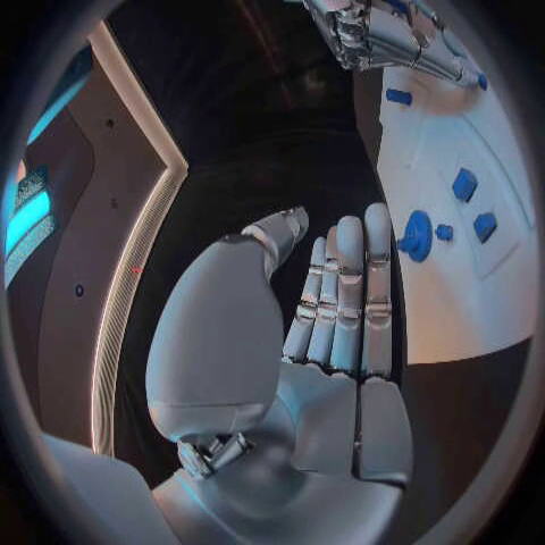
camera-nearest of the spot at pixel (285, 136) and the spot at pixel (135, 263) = spot at pixel (285, 136)
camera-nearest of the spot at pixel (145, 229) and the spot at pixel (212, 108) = spot at pixel (212, 108)
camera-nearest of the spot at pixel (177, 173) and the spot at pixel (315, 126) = spot at pixel (315, 126)
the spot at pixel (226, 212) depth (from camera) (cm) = 86.5
